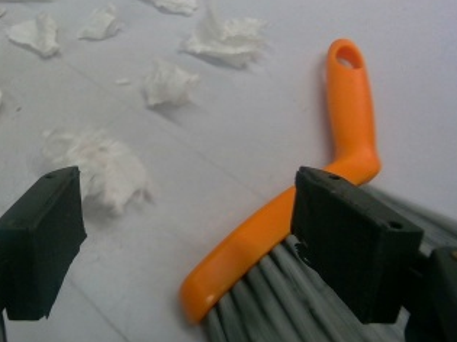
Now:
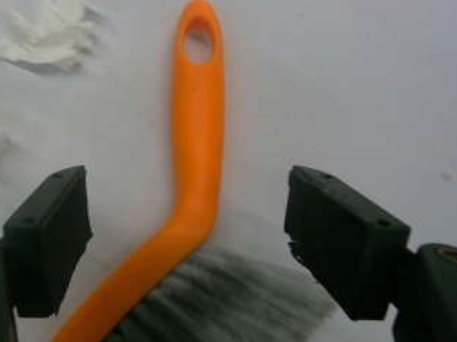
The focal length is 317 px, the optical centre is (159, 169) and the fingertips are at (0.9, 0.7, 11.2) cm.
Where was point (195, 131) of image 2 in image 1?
[350, 107]
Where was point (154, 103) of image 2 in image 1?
[305, 96]
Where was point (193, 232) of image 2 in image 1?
[366, 166]
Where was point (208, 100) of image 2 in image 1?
[359, 90]
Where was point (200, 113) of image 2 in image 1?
[354, 97]
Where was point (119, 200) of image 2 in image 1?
[277, 152]
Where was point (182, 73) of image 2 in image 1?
[335, 73]
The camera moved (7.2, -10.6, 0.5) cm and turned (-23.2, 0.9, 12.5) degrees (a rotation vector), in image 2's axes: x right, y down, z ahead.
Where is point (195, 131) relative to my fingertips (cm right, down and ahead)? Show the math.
Match in image 1: (350, 107)
Lens distortion: small
Corrected for the turn = (350, 107) rotated by (23.2, -0.9, -12.5) degrees = (347, -97)
Disparity in y = -97 - 131 = -228 px
Pixels from centre = -97 - 169 = -266 px
Depth = (focal length * move down - pixels from centre * move ahead) / disparity = (317 * (-10.6) - (-266) * 0.5) / (-228) = (-3360.2 - (-133)) / (-228) = -3227.2 / (-228) = 14.2 cm
Right of the camera = (x - centre x) * depth / focal length = (195 - 159) * 14.2 / 317 = 1.6 cm
Down from the camera = (y - centre y) * depth / focal length = (131 - 169) * 14.2 / 317 = -1.7 cm
From the fingertips = (right, down, depth) - fingertips = (1.6, -1.7, 14.2) - (0.9, 0.7, 11.2) = (0.7, -2.4, 3.0) cm
Would the fingertips close on that exact spot? no
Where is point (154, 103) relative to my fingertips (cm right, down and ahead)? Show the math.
Match in image 1: (305, 96)
Lens distortion: small
Corrected for the turn = (305, 96) rotated by (23.2, -0.9, -12.5) degrees = (292, -101)
Disparity in y = -101 - 103 = -204 px
Pixels from centre = -101 - 169 = -270 px
Depth = (focal length * move down - pixels from centre * move ahead) / disparity = (317 * (-10.6) - (-270) * 0.5) / (-204) = (-3360.2 - (-135)) / (-204) = -3225.2 / (-204) = 15.8 cm
Right of the camera = (x - centre x) * depth / focal length = (154 - 159) * 15.8 / 317 = -0.2 cm
Down from the camera = (y - centre y) * depth / focal length = (103 - 169) * 15.8 / 317 = -3.3 cm
From the fingertips = (right, down, depth) - fingertips = (-0.2, -3.3, 15.8) - (0.9, 0.7, 11.2) = (-1.1, -4.0, 4.6) cm
Would the fingertips close on that exact spot? no
